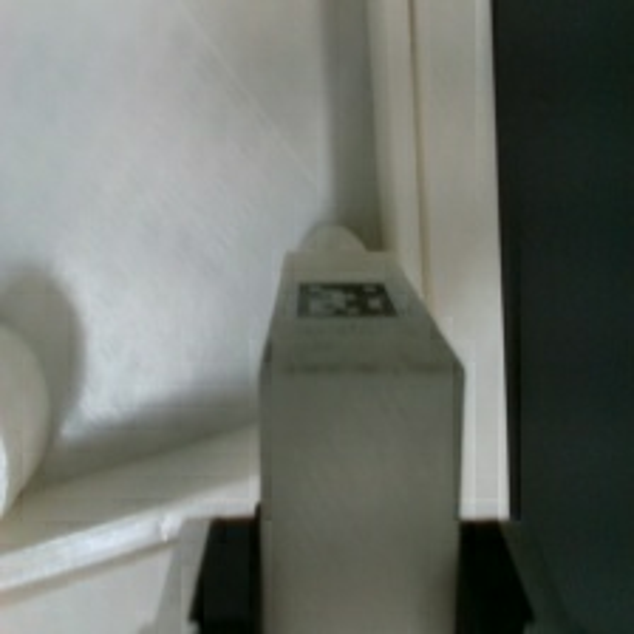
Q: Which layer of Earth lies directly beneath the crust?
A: The mantle
Q: Which is nearer to us in this shot, the spot at (448, 431) or the spot at (425, 91)? Return JSON.
A: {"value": "spot at (448, 431)"}
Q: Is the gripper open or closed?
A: It looks closed, with no visible gap at its tip.
Q: distance from the spot at (233, 176) to the spot at (448, 431) (millimeters)? Return JSON.
A: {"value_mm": 102}
Q: Give the 3D distance separating the spot located at (349, 397) and the spot at (516, 264). (in millimeters) Return JSON.
A: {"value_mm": 117}
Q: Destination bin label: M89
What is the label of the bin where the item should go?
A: M89
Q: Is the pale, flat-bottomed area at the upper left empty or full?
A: Mostly empty
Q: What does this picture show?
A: A close view past a grey gripper with a small black-and-white square marker, over a pale surface with a raised rim, a rounded white object at the left and a dark area on the right.
